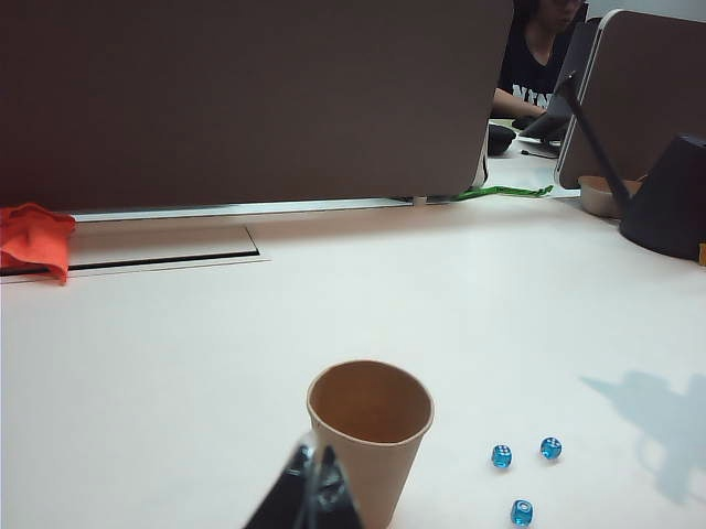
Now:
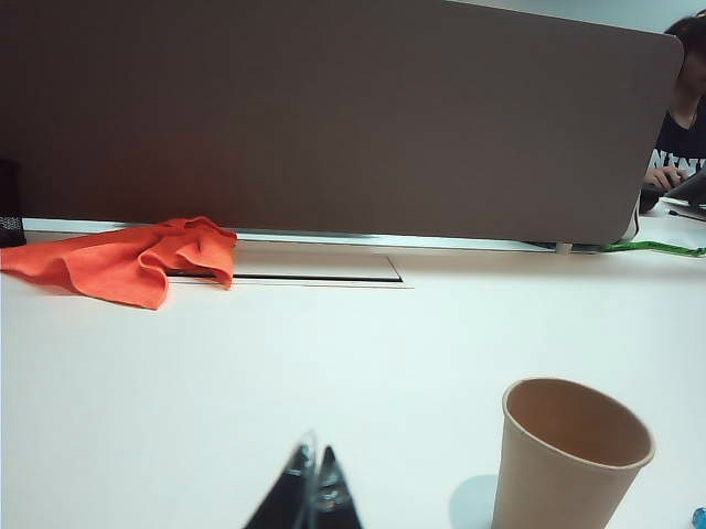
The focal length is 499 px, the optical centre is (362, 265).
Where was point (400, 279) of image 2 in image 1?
[257, 251]
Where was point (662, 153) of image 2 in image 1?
[523, 89]
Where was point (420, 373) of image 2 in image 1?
[267, 352]
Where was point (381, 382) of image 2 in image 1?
[225, 369]
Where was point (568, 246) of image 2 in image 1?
[423, 199]
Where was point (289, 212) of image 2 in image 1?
[132, 189]
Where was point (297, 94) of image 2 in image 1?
[119, 62]
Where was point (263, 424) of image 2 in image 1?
[95, 434]
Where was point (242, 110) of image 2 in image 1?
[56, 83]
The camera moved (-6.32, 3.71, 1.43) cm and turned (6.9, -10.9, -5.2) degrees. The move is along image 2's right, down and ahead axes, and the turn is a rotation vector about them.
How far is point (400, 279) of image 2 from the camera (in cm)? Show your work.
Match in image 1: (257, 251)
Lens distortion: small
Without the rotation = (257, 251) rotated by (-6.9, 10.9, 5.2) degrees = (352, 306)
Shift in x = 352 - 400 = -48 px
Pixels from centre = 352 - 362 = -10 px
Depth = (focal length × move right - pixels from centre × move ahead) / shift = (499 × (-6.32) - (-10) × 1.43) / (-48) = (-3153.68 - (-14.3)) / (-48) = -3139.38 / (-48) = 65.4 cm
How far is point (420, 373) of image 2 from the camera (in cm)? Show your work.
Match in image 1: (267, 352)
Lens distortion: small
Without the rotation = (267, 352) rotated by (-6.9, 10.9, 5.2) degrees = (351, 408)
Shift in x = 351 - 420 = -69 px
Pixels from centre = 351 - 362 = -11 px
Depth = (focal length × move right - pixels from centre × move ahead) / shift = (499 × (-6.32) - (-11) × 1.43) / (-69) = (-3153.68 - (-15.73)) / (-69) = -3137.95 / (-69) = 45.5 cm
